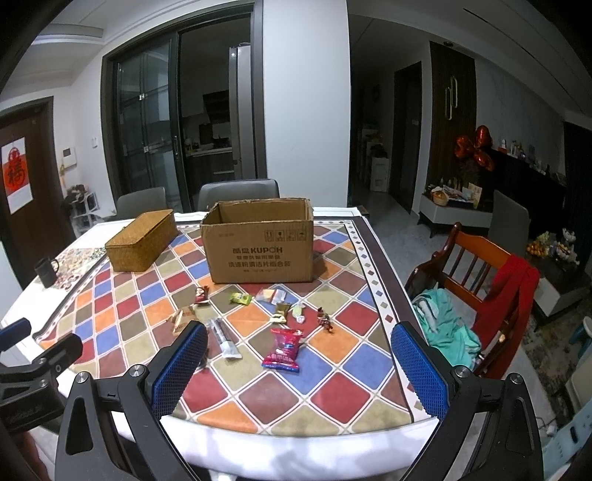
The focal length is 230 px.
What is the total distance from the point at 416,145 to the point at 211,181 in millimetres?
3160

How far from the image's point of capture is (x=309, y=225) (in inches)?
17.05

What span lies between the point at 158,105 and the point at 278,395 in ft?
6.926

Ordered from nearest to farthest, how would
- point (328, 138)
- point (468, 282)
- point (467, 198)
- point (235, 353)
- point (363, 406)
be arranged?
1. point (363, 406)
2. point (235, 353)
3. point (328, 138)
4. point (468, 282)
5. point (467, 198)

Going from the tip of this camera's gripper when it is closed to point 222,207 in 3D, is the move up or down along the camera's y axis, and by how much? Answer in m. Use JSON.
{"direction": "up", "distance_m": 0.158}

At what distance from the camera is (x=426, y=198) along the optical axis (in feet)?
7.328

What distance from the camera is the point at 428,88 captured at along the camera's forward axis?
1.753 metres

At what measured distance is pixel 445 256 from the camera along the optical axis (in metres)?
0.658

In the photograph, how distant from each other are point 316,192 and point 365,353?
1443mm

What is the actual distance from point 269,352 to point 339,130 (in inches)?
58.90

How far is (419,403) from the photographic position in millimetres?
251

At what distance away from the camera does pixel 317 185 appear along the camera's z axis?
1617mm

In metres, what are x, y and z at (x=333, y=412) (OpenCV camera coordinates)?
(0.048, 0.219, 0.261)

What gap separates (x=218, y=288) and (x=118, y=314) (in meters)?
0.266

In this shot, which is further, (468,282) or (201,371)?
(468,282)

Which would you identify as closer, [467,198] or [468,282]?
[468,282]

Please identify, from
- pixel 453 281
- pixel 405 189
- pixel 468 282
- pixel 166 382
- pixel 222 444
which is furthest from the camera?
pixel 405 189

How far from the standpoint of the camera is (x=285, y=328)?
0.402 meters

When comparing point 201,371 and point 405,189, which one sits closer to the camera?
point 201,371

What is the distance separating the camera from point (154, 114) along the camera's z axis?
1.358 m

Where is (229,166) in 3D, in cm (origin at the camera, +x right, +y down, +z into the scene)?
(-111.6, -141.6, 335.4)

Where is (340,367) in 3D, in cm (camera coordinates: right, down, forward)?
(6.6, 17.8, 32.7)

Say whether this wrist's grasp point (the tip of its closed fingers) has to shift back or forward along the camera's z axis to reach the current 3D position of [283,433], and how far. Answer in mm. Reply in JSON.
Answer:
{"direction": "forward", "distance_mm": 105}

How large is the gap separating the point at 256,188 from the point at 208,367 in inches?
30.59

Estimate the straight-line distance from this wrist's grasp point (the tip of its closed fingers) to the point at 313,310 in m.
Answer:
0.319

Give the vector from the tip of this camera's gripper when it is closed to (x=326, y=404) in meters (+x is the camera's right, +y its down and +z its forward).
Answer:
(0.037, 0.175, 0.144)

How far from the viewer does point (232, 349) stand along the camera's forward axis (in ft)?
1.132
